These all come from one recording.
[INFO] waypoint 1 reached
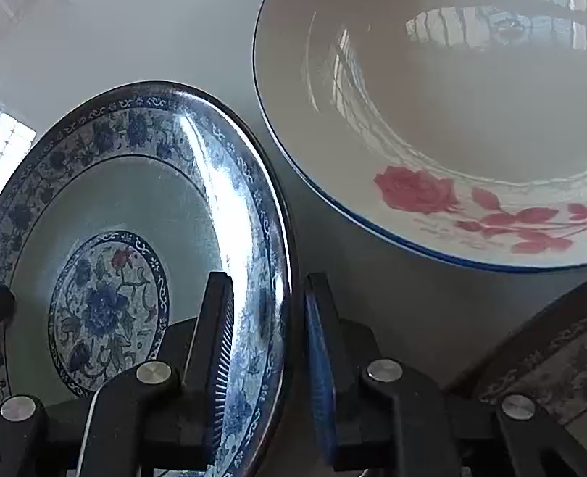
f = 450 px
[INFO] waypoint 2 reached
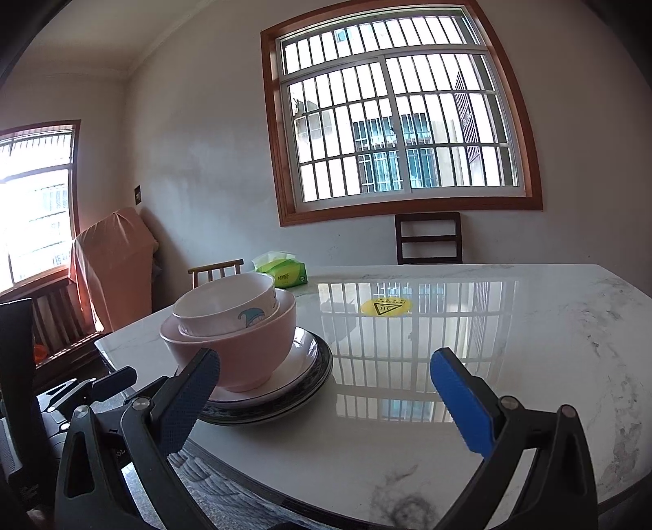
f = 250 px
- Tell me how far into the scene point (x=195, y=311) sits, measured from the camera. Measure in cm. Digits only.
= 23.7
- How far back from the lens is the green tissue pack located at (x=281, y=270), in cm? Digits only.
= 65.9
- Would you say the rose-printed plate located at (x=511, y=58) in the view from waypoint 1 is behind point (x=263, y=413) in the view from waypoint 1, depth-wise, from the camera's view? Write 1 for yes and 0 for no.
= 1
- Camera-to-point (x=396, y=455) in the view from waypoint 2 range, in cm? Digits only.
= 15.8
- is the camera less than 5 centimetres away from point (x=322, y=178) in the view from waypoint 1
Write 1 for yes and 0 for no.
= 0
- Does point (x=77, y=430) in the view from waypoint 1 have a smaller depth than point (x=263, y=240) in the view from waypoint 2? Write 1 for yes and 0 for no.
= 1
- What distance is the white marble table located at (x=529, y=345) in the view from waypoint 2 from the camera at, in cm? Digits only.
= 24.0
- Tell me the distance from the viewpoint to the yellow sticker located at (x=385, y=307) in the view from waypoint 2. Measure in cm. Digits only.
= 45.8
